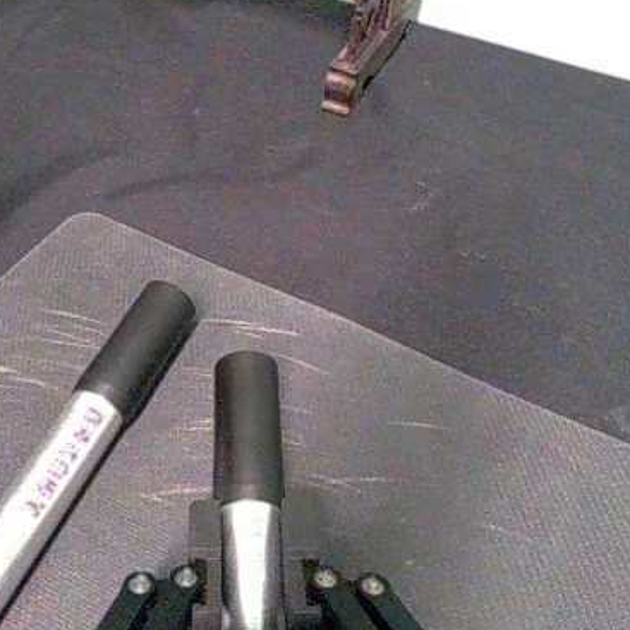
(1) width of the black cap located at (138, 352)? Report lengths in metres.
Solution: 0.019 metres
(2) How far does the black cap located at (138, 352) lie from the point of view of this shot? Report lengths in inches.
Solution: 8.0 inches
